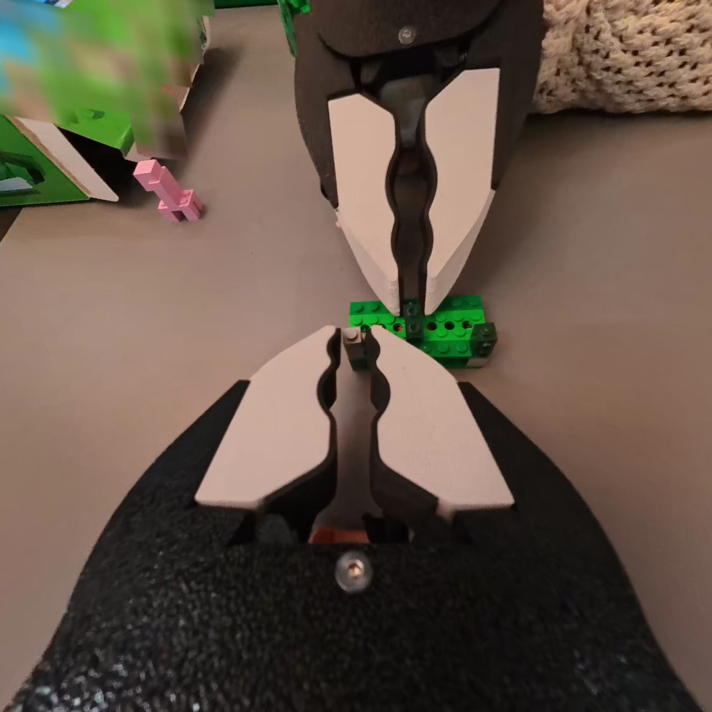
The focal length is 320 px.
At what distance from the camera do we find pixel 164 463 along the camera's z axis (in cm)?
7.0

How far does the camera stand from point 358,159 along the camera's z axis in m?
0.130

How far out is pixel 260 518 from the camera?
0.062 m

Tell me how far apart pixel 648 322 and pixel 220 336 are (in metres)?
0.224

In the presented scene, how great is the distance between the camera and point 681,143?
0.638ft

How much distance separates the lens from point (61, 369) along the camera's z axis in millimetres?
192

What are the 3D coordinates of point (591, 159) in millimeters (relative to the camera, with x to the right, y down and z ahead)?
(148, -124, 200)

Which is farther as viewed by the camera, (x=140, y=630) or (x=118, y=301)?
(x=118, y=301)

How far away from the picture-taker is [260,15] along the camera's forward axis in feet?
1.168

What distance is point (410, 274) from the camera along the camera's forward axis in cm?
18.4

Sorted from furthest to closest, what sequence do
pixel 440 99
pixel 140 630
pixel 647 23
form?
pixel 647 23, pixel 440 99, pixel 140 630

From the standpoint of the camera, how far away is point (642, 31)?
17.9 cm

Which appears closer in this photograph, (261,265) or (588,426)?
(588,426)

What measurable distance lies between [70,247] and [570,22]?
36.2cm

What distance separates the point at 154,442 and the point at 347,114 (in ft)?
0.592

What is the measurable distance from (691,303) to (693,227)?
5.0 centimetres

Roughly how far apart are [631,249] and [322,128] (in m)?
0.171

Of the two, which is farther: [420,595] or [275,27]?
[275,27]

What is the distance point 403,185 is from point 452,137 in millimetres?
98

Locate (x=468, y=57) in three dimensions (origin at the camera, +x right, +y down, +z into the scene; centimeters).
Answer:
(4.1, -11.0, 11.5)

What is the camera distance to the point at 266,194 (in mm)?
231

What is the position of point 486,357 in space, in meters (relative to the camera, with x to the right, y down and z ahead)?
(0.059, 0.000, 0.144)

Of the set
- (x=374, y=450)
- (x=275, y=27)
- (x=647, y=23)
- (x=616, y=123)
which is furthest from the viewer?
(x=275, y=27)
